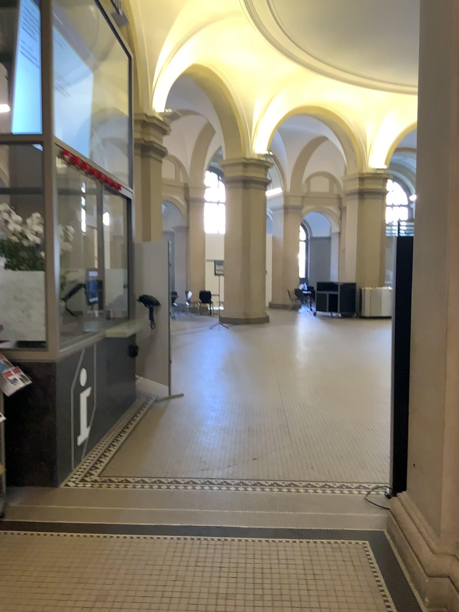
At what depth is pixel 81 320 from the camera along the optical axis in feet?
15.1

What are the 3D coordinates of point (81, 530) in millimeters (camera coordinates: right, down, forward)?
(-875, 1375, 3021)

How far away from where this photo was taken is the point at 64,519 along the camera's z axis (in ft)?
10.4

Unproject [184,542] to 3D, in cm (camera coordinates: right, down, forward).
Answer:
(-25, 138, 288)

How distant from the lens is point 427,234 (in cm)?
269

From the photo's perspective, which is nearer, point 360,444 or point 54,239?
point 54,239

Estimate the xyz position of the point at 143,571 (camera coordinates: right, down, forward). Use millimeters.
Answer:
(-437, 1396, 2609)

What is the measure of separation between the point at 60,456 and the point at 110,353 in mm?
1350

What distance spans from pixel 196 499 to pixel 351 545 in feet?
3.53

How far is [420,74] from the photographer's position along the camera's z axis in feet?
8.50

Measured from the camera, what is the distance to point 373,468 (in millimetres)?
3951

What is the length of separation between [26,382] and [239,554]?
6.02ft

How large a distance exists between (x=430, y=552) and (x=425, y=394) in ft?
2.46

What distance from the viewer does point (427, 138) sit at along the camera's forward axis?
2613mm

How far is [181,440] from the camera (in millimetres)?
4531

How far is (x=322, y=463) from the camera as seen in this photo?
13.3 feet

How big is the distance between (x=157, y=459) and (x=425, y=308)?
249 centimetres

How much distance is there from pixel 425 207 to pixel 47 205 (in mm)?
2470

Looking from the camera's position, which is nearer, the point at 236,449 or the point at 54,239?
the point at 54,239

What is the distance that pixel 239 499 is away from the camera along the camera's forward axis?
135 inches
